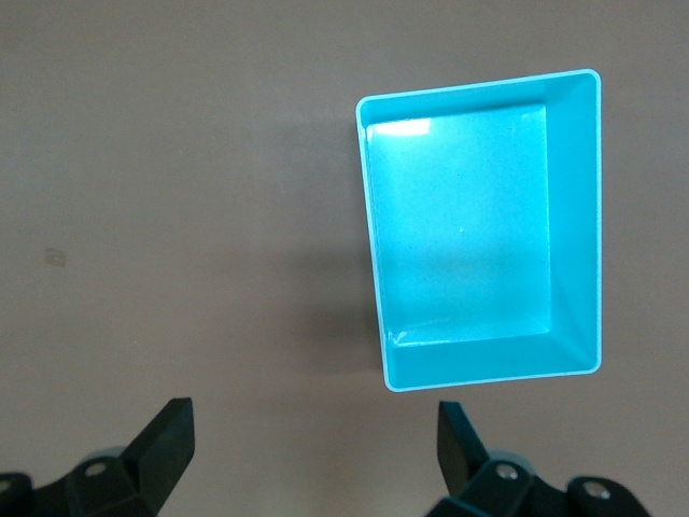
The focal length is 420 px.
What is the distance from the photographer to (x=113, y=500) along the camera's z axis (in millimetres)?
94

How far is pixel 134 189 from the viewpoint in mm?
534

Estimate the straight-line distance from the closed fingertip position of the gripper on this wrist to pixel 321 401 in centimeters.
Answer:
43.8

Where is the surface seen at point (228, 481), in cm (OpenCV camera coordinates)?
(-17.4, 32.6, 60.7)

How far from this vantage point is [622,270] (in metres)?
0.533

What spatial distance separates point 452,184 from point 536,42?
0.622 feet

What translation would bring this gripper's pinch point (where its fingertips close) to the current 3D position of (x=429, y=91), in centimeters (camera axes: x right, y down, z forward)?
(9.2, -22.7, 24.7)

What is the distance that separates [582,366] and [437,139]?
31.2 cm

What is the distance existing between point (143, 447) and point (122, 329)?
520 millimetres

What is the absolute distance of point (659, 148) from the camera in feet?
1.654

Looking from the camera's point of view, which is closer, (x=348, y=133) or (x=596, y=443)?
(x=348, y=133)

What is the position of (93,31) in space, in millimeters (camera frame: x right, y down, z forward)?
(-308, -277, 500)

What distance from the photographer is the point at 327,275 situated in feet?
1.793

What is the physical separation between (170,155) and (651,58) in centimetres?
59.3

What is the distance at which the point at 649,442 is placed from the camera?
57.5 cm

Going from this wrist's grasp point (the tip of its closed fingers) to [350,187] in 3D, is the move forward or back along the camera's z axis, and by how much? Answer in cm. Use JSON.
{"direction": "forward", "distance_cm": 36.2}

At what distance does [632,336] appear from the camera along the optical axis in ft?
1.799

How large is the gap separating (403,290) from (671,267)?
0.345 metres

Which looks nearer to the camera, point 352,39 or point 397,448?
point 352,39

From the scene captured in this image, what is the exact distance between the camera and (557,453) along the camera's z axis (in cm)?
58.3

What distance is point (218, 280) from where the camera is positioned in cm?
55.3

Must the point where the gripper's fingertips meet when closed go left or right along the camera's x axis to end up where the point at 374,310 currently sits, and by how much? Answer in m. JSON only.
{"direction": "right", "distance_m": 0.046}

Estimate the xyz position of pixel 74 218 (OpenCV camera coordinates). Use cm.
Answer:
(-35.8, -5.5, 54.3)

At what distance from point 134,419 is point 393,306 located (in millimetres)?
406

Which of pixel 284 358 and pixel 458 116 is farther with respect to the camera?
pixel 284 358
